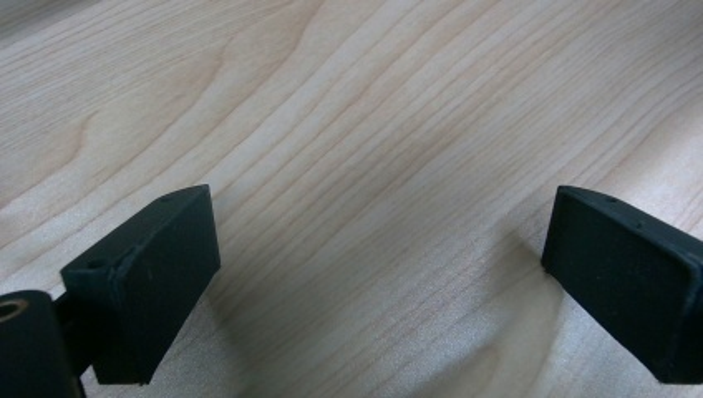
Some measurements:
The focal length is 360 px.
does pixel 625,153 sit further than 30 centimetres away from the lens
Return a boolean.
false
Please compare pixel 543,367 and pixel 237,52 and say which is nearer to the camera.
pixel 543,367
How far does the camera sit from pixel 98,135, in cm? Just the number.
11.9
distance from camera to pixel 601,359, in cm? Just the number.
9.6
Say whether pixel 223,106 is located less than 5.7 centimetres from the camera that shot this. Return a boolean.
false
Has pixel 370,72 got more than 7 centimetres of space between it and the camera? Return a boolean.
true
